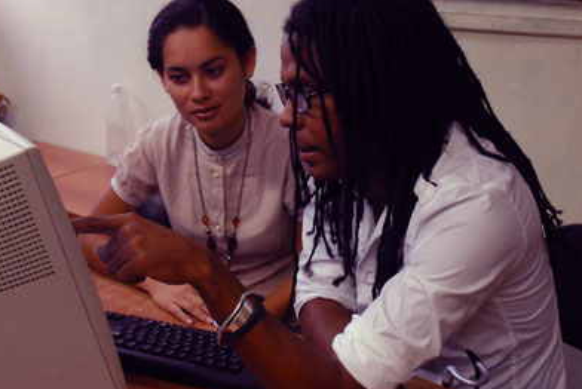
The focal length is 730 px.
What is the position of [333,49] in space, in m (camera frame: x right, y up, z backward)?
(0.06, 0.19, -0.99)

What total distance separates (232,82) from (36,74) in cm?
138

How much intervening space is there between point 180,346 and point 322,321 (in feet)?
0.74

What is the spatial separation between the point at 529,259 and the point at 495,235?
0.30 ft

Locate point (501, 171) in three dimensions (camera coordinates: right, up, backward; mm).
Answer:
(272, 30, -969)

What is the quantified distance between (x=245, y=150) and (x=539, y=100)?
0.68 metres

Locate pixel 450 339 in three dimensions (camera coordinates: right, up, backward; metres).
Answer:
(0.22, -0.21, -1.04)

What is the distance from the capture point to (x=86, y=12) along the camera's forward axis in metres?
2.35

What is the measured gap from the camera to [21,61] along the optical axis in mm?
2604

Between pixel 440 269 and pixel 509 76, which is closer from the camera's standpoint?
pixel 440 269

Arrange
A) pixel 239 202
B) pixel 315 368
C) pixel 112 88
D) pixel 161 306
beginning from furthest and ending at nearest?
1. pixel 112 88
2. pixel 239 202
3. pixel 161 306
4. pixel 315 368

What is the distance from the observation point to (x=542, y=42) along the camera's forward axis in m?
1.65

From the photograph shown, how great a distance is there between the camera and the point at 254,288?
5.13ft

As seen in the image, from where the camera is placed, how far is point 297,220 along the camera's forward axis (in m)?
1.44

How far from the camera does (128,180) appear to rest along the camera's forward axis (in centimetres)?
160

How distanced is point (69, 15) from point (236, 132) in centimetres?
116

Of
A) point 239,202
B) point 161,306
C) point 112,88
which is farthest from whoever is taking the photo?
point 112,88

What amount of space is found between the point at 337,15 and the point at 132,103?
4.74ft

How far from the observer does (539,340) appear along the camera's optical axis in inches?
41.7

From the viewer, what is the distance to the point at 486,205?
92 centimetres

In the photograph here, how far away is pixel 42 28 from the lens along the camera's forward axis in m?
2.50

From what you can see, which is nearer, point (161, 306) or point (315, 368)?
point (315, 368)

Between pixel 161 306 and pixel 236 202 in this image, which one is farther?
pixel 236 202
